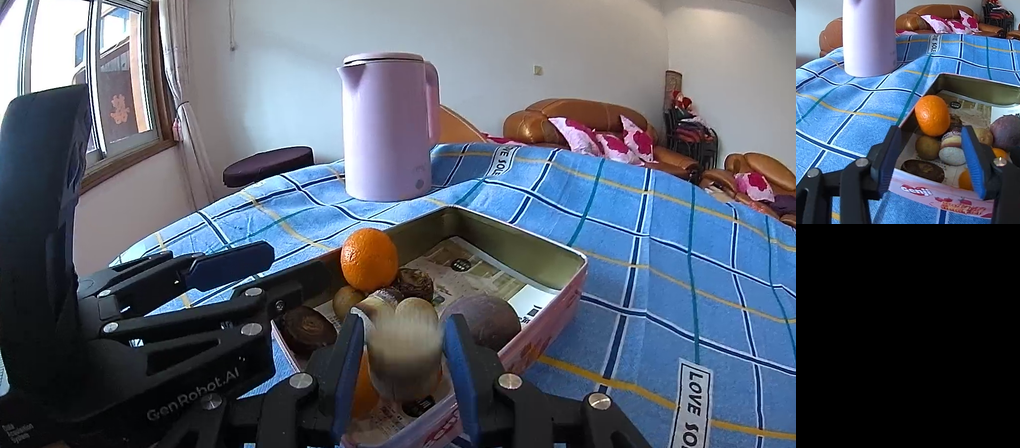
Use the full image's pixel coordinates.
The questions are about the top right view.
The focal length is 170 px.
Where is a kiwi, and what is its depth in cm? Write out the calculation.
Position in the image: (927, 147)
Endpoints: (915, 145), (939, 151)
Apparent span = √((939 − 915)² + (151 − 145)²) = 25 px
Real span ≈ 2.7 cm
Distance from the camera = focal length × real span / apparent span = 170 × 2.7 / 25 = 18.4 cm
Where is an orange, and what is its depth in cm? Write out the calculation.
Position in the image: (932, 114)
Endpoints: (926, 95), (939, 136)
Apparent span = √((939 − 926)² + (136 − 95)²) = 43 px
Real span ≈ 4.8 cm
Distance from the camera = focal length × real span / apparent span = 170 × 4.8 / 43 = 19.0 cm
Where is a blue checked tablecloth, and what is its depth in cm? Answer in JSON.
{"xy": [804, 119], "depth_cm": 21.2}
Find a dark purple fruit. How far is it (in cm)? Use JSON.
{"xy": [1008, 131], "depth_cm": 16.9}
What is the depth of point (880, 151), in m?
0.087
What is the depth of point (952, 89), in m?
0.301
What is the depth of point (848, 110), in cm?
25.4
